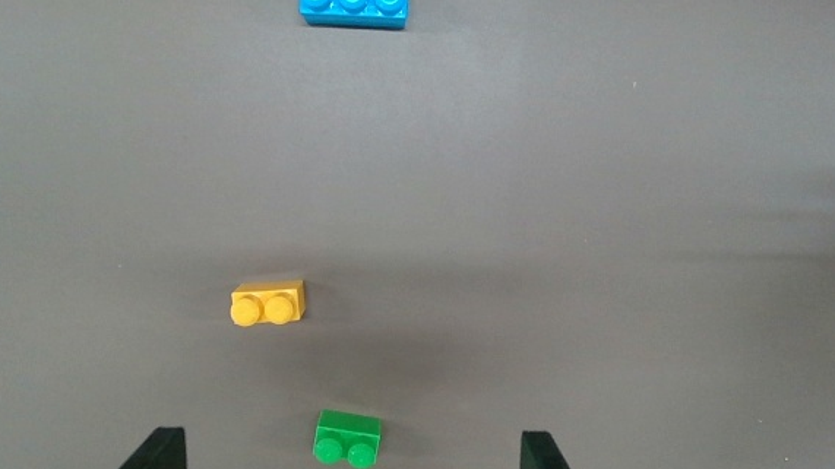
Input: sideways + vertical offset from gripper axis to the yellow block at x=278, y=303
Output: 95 millimeters left; 38 millimeters down.
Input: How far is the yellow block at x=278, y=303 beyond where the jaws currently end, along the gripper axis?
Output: 357 millimeters.
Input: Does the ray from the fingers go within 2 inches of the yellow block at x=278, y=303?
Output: no
